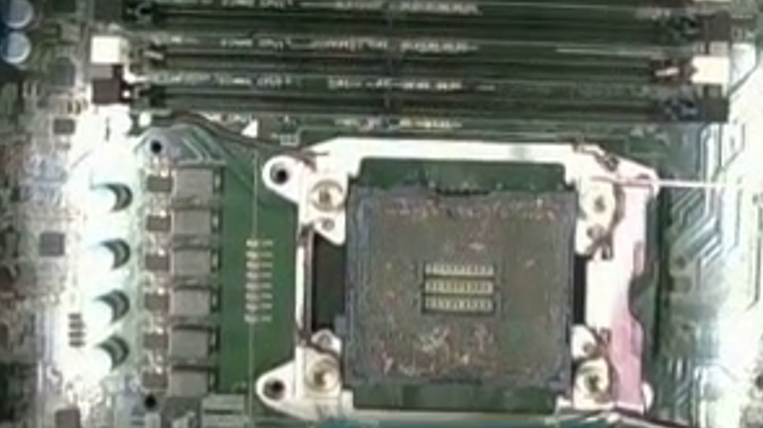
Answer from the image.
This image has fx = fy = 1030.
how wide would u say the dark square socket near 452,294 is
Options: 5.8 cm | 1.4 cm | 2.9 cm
5.8 cm
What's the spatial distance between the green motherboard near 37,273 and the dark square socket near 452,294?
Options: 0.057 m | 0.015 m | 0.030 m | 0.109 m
0.109 m
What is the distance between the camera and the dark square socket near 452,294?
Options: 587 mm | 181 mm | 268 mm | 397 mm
268 mm
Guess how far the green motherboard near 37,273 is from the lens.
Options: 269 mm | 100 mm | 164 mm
269 mm
